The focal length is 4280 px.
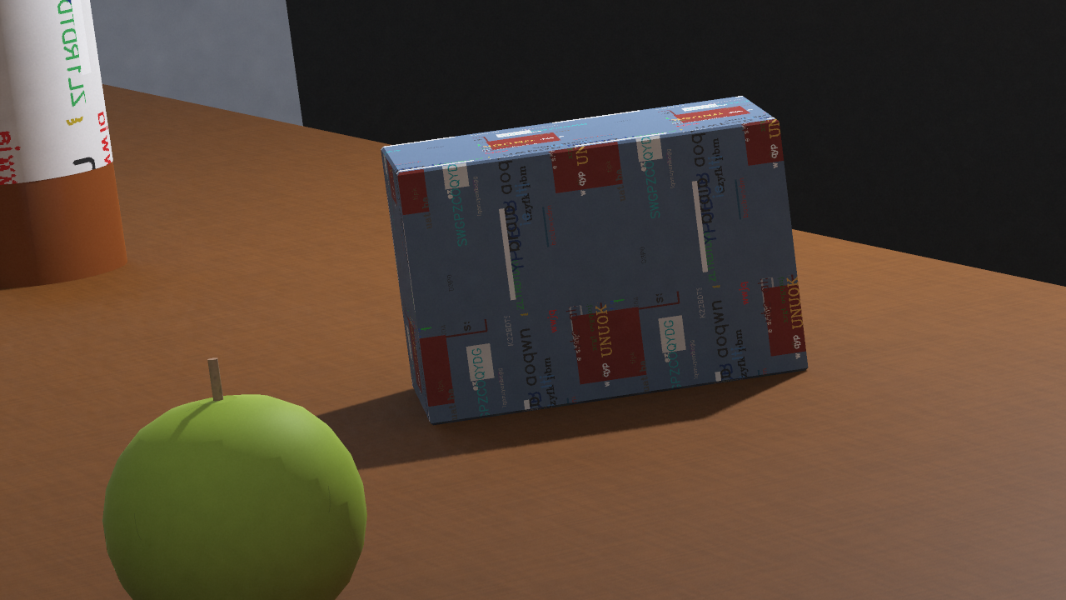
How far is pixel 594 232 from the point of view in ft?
4.157

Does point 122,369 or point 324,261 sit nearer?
point 122,369

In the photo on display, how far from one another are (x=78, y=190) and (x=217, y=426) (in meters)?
0.621

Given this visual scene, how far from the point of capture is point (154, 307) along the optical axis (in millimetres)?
1546

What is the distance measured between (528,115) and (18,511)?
1.141m

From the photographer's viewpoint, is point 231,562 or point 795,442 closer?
point 231,562

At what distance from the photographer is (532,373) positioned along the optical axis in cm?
127.2

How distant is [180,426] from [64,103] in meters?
0.615

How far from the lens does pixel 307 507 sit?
1.017 m

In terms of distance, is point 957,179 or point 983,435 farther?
point 957,179

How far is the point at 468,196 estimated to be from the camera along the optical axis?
1.261 m

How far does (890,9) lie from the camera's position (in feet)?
6.329

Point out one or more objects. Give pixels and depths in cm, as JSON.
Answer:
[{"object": "box", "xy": [595, 258], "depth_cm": 126.8}]

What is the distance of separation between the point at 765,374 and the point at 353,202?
19.11 inches

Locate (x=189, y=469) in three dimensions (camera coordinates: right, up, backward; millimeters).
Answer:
(-81, -40, -1014)

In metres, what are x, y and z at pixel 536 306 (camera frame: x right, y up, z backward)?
(0.001, -0.002, -1.269)

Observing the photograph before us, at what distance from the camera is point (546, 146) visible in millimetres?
1273

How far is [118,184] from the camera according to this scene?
188.5cm
